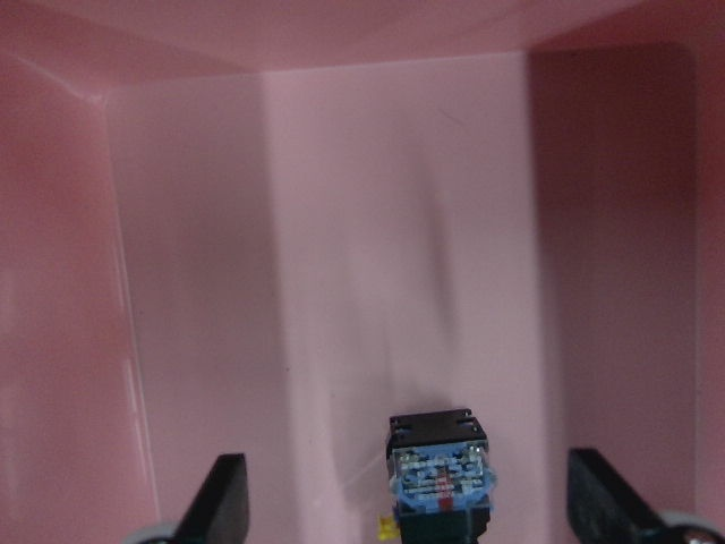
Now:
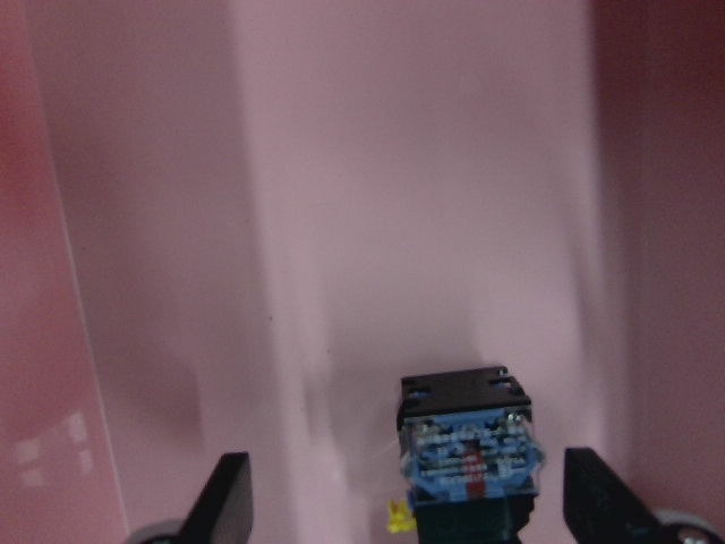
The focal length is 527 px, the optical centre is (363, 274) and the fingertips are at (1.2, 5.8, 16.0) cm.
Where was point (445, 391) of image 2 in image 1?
[423, 428]
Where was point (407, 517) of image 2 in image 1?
[393, 528]
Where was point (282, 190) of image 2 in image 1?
[300, 267]
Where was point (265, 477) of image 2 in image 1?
[278, 497]
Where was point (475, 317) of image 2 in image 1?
[446, 372]
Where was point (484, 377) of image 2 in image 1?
[453, 418]
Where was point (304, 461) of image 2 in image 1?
[310, 485]
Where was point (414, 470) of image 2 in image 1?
[399, 488]
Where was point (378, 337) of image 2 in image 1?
[372, 385]
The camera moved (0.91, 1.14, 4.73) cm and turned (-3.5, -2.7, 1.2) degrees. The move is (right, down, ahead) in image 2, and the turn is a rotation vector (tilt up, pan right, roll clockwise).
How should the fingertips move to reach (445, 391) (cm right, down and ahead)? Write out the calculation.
Match in image 1: (423, 428)
Lens distortion: small
Without the rotation = (423, 428) rotated by (3.5, 2.7, -1.2) degrees = (450, 393)
Disparity in x = 450 - 445 = 5 px, too small to triangulate
Depth ~ 14.5 cm
Right of the camera = (x - centre x) * depth / focal length = (445 - 363) * 14.5 / 527 = 2.3 cm
Down from the camera = (y - centre y) * depth / focal length = (391 - 274) * 14.5 / 527 = 3.2 cm
From the fingertips = (right, down, depth) - fingertips = (2.3, 3.2, 14.5) - (1.2, 5.8, 16.0) = (1.1, -2.6, -1.5) cm
If I closed now, would that point be between the fingertips? no
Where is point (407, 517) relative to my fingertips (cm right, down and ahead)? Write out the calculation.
Match in image 1: (393, 528)
Lens distortion: small
Without the rotation = (393, 528) rotated by (3.5, 2.7, -1.2) degrees = (422, 489)
Disparity in y = 489 - 517 = -28 px
Pixels from centre = 489 - 274 = 215 px
Depth = (focal length * move down - pixels from centre * move ahead) / disparity = (527 * 1.14 - 215 * 4.73) / (-28) = (600.78 - 1016.95) / (-28) = -416.17 / (-28) = 14.9 cm
Right of the camera = (x - centre x) * depth / focal length = (407 - 363) * 14.9 / 527 = 1.2 cm
Down from the camera = (y - centre y) * depth / focal length = (517 - 274) * 14.9 / 527 = 6.9 cm
From the fingertips = (right, down, depth) - fingertips = (1.2, 6.9, 14.9) - (1.2, 5.8, 16.0) = (0.0, 1.1, -1.1) cm
If I closed now, would that point be between the fingertips? maybe
